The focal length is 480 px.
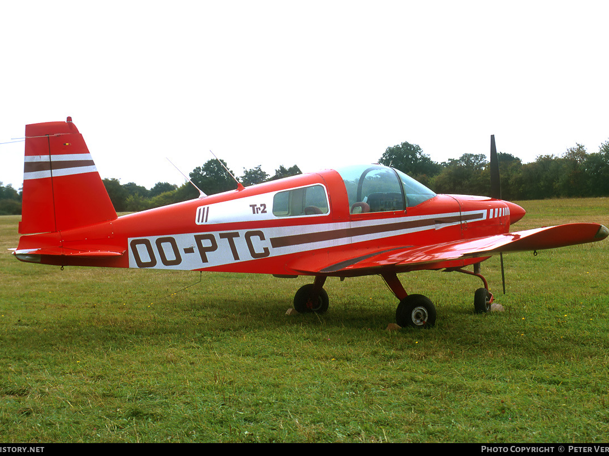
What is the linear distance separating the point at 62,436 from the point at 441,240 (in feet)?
17.6

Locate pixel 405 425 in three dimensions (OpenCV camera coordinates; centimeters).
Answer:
(74, 146, 353)

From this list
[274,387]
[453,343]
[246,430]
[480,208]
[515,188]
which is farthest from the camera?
[515,188]

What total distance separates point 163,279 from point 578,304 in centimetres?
889

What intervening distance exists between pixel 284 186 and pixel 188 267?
5.74 feet

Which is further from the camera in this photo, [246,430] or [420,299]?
[420,299]

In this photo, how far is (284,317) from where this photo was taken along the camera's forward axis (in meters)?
7.37

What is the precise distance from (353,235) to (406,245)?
80cm

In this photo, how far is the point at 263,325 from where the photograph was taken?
269 inches

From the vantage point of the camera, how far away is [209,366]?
5.00 metres

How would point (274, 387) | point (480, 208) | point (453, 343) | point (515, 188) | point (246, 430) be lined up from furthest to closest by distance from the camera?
1. point (515, 188)
2. point (480, 208)
3. point (453, 343)
4. point (274, 387)
5. point (246, 430)

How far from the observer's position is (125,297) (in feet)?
30.9

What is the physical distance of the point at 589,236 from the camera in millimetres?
4864

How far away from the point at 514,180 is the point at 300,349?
139 feet

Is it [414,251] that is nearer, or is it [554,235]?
[554,235]

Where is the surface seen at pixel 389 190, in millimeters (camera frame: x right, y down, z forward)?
(1239, -553, 6985)

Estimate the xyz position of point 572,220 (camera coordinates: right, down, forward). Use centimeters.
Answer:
(1251, -33, 2224)

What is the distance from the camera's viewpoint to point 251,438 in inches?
135

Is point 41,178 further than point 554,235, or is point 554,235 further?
point 41,178

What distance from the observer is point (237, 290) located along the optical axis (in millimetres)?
9875

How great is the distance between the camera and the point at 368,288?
9.59m

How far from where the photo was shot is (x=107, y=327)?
268 inches

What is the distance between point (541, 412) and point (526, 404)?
0.47ft
